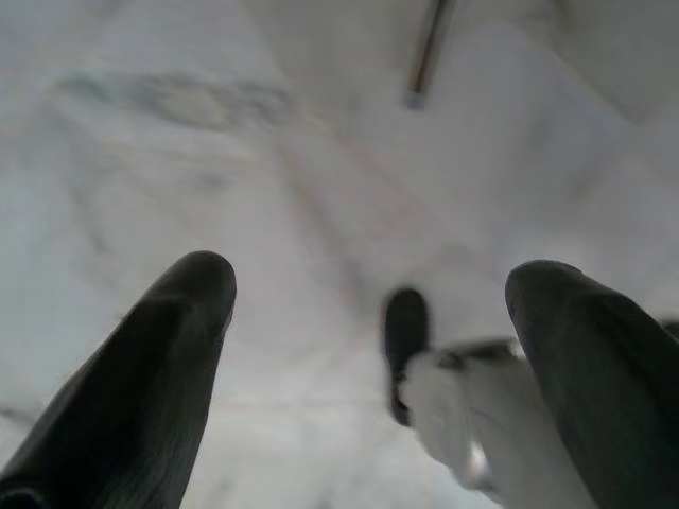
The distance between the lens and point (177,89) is 25 in.
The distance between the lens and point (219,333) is 3 in.
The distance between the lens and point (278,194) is 24 in.
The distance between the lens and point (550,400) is 3 in.
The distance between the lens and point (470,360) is 10 in.
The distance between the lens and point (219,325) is 3 in.
